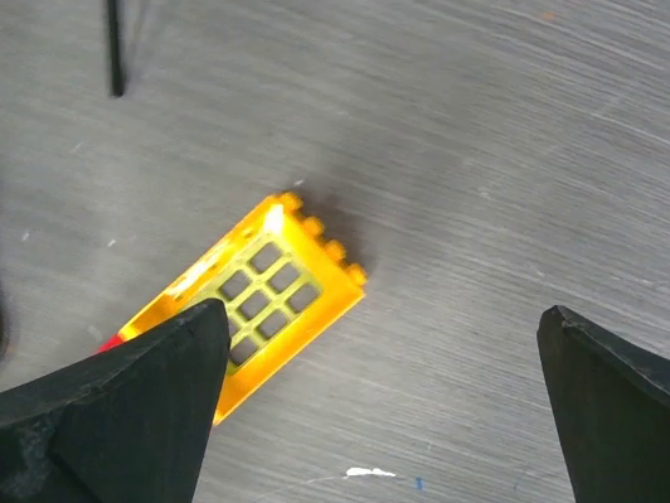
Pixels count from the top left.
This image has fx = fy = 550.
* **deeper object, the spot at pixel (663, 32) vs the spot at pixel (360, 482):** spot at pixel (360, 482)
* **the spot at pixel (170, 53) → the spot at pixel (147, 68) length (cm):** 1.4
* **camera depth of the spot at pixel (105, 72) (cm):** 28.3
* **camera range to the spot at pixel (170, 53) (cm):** 27.9
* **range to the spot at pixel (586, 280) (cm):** 27.7
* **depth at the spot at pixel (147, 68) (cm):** 28.1
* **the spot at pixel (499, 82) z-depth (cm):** 26.5
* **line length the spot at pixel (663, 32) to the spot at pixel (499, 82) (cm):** 8.5
